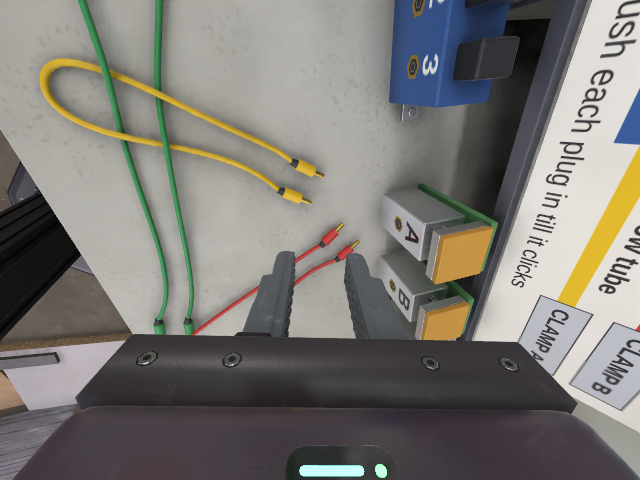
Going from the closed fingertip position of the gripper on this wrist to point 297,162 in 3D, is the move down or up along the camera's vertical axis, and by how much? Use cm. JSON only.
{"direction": "up", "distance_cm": 11.1}

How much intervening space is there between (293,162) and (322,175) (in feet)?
0.140

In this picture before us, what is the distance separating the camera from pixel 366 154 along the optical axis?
0.353 m

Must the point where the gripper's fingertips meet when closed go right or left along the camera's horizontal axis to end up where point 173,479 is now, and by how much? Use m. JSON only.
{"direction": "left", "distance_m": 0.024}

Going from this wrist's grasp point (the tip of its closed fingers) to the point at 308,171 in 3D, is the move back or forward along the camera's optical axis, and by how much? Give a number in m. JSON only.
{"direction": "forward", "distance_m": 0.166}

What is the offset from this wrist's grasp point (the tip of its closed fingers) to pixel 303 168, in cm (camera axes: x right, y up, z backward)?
(-2.0, 10.5, -16.2)

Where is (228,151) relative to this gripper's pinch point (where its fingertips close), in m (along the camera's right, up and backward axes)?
(-0.107, 0.120, -0.145)

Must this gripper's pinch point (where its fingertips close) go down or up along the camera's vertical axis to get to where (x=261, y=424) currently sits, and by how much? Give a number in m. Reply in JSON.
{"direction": "down", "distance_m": 0.019}

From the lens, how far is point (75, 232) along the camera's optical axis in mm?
308

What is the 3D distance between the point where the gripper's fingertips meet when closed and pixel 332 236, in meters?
0.224

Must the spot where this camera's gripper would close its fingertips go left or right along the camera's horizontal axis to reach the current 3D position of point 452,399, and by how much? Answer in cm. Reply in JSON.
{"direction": "right", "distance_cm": 2.9}

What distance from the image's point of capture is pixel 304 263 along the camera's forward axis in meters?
0.414

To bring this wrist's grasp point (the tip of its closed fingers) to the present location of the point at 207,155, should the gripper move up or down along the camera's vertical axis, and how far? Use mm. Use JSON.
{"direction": "up", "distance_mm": 111}

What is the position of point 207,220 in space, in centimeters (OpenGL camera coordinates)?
(-14.6, 2.5, -34.1)

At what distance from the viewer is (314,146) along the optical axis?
0.331 meters

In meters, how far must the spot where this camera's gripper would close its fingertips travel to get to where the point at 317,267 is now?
0.254

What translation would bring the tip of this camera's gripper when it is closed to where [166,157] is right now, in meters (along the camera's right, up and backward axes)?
(-0.164, 0.104, -0.118)

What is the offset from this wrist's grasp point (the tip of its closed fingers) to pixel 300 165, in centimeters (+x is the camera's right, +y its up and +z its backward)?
(-2.4, 10.7, -15.9)
